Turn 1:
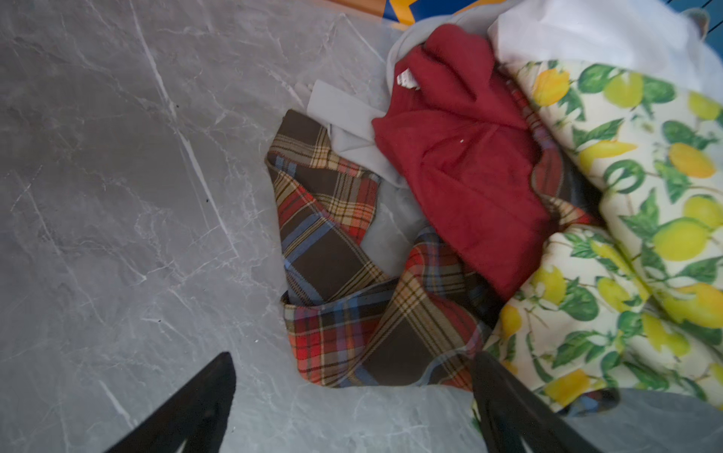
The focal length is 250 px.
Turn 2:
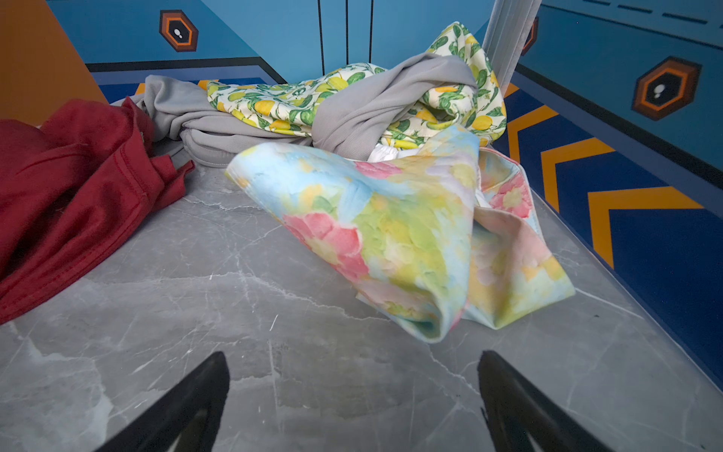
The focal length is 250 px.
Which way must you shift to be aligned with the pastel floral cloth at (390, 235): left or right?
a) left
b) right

b

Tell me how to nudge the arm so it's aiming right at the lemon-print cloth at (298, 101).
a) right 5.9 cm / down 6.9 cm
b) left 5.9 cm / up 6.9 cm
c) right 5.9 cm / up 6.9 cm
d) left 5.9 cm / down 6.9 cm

b

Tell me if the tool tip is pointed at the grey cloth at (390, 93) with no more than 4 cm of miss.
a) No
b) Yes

a

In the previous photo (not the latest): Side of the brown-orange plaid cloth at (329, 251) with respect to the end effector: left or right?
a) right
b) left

b

